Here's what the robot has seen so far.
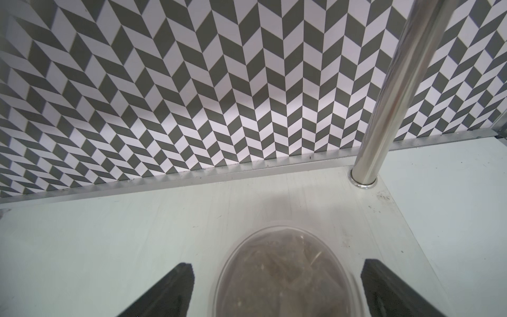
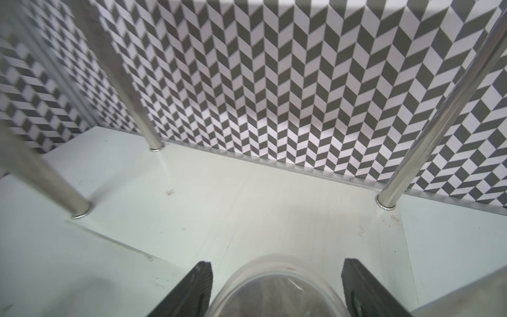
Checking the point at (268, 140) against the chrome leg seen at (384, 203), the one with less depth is the chrome leg seen at (384, 203).
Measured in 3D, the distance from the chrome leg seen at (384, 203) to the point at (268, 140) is 9.7 inches.
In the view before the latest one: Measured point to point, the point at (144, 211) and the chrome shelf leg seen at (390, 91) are 10.2 inches apart.
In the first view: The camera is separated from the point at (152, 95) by 9.1 inches.
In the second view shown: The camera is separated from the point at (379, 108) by 11.9 inches.
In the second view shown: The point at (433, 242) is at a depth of 12.2 inches.
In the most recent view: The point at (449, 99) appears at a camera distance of 6.6 inches.
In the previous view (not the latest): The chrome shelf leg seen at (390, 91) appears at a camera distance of 5.1 inches.
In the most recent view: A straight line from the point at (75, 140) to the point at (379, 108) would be 30.5 inches long.
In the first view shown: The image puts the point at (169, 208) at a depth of 7.8 inches.
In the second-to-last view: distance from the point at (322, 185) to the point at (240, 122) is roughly 5.8 inches
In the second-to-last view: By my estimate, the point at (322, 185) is 8.0 inches from the camera.
